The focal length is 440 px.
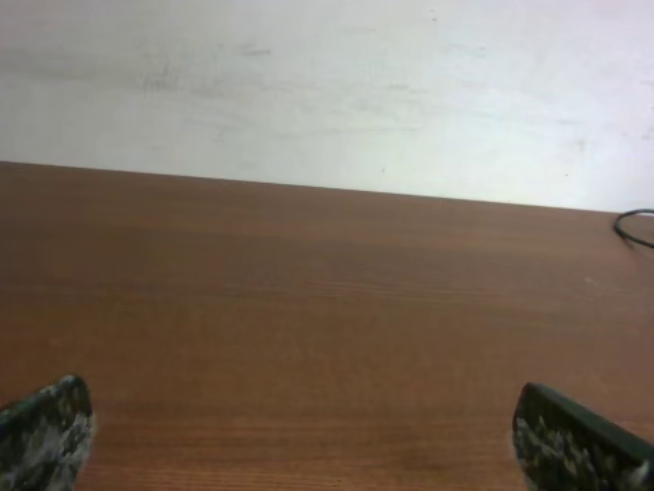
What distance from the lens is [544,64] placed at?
0.563 meters

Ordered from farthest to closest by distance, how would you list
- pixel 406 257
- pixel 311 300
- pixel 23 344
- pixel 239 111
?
1. pixel 239 111
2. pixel 406 257
3. pixel 311 300
4. pixel 23 344

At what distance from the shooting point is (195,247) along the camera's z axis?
460 mm

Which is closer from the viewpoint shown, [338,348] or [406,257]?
[338,348]

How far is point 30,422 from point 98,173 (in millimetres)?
594

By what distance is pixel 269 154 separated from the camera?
600 millimetres

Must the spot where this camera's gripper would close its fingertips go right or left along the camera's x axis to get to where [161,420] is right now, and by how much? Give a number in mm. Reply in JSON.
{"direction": "left", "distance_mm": 102}

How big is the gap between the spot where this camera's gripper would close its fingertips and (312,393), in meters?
0.230

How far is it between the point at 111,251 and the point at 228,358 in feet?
0.626

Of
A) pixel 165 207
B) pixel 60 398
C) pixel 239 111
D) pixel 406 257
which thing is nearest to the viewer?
pixel 60 398

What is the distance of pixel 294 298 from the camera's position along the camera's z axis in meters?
0.406

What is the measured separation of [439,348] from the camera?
1.216 ft

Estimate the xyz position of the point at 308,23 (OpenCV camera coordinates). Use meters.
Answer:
(-0.022, -0.262, 0.522)

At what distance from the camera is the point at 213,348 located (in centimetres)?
33.9

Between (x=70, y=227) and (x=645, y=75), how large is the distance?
0.722m

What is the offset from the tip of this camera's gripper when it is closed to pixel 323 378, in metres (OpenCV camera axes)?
(0.001, 0.064, 0.232)

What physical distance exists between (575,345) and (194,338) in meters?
0.328

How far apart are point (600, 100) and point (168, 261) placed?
578mm

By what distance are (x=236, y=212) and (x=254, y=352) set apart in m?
0.238

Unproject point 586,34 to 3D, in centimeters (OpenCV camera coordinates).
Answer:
(31.7, -25.8, 54.8)

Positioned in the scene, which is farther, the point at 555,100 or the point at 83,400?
the point at 555,100

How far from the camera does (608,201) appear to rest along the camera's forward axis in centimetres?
66.7

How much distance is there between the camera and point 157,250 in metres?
0.446

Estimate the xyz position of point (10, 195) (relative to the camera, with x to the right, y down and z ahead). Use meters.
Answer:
(-0.376, -0.059, 0.508)

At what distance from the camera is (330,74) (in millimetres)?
552

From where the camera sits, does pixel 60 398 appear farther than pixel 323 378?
No

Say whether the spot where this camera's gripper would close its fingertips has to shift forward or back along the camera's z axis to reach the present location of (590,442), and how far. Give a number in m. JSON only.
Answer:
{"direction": "back", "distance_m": 0.021}
